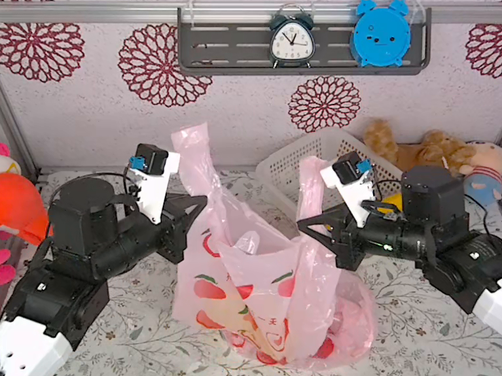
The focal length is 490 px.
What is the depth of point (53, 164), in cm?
128.5
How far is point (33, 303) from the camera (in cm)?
49.4
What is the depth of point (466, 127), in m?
1.189
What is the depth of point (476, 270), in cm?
52.2
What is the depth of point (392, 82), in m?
1.101
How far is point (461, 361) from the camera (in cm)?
91.9
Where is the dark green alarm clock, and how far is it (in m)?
(292, 42), 0.918 m
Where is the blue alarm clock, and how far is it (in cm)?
(381, 31), 91.5 cm
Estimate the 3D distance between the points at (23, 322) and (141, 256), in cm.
15.6
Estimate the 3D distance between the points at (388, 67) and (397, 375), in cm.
58.1
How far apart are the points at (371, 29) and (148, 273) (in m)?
0.660
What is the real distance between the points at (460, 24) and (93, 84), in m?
0.790
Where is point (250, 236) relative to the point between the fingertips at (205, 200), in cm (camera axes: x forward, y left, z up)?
-3.1, -6.2, -5.0
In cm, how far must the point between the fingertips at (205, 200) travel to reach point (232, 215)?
8.5
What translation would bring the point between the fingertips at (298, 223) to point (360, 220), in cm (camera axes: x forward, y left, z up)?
-7.1, -7.3, 0.5
